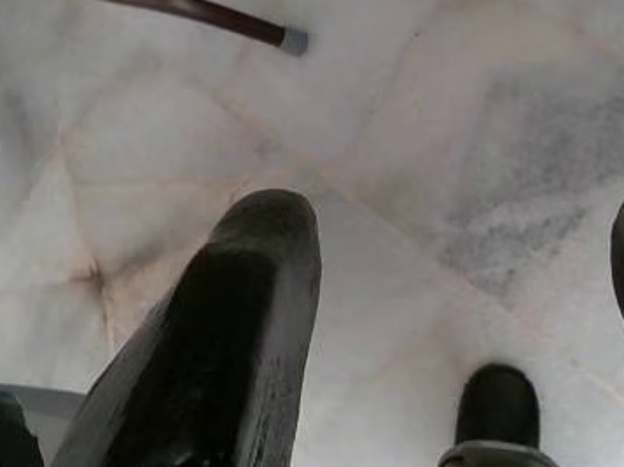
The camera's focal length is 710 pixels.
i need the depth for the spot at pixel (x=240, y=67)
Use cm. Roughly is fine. 72
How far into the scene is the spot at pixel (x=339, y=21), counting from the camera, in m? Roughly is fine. 0.69
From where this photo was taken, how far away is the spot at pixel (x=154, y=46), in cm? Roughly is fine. 74
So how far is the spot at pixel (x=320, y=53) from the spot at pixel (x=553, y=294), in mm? 322
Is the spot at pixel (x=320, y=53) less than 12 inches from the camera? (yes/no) no
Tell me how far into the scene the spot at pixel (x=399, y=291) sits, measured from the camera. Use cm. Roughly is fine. 66
